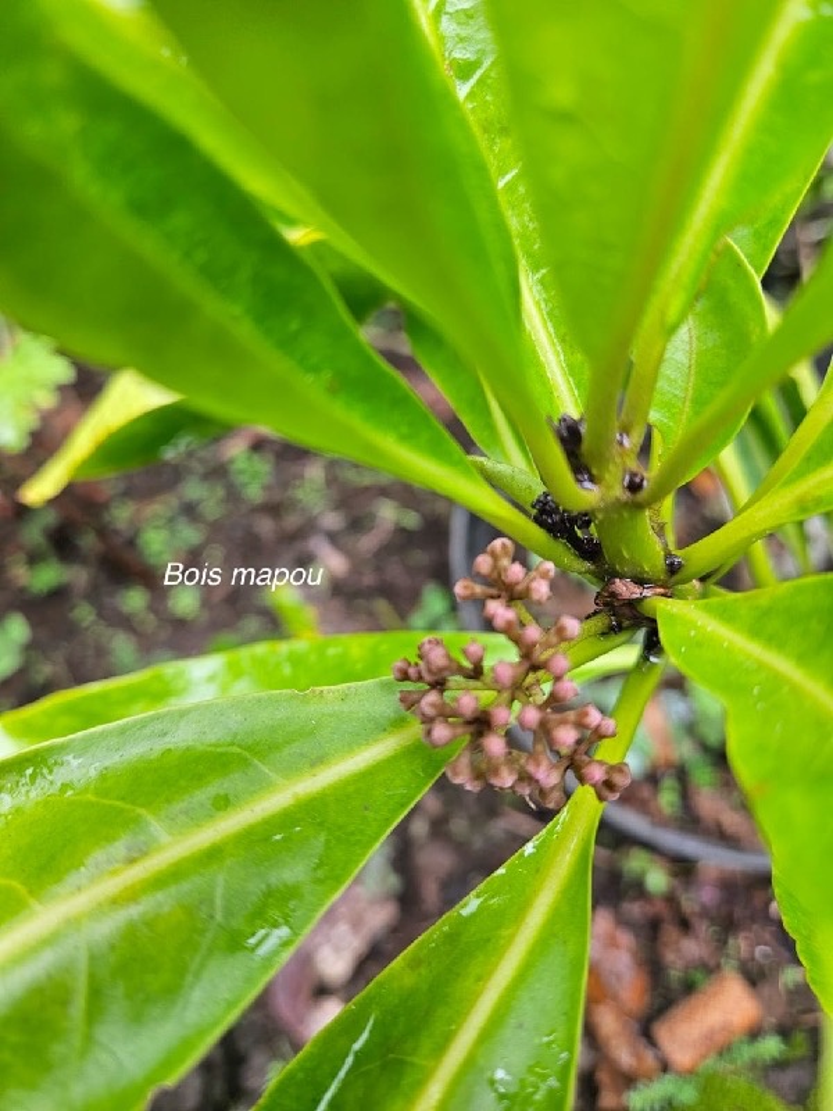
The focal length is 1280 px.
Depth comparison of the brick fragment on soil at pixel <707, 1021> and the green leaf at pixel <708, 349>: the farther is the brick fragment on soil.
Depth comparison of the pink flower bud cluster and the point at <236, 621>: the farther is the point at <236, 621>.
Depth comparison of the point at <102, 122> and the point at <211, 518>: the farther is the point at <211, 518>.
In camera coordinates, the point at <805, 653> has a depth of 0.187 metres.
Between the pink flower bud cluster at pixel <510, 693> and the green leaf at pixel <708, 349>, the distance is 0.080 metres.
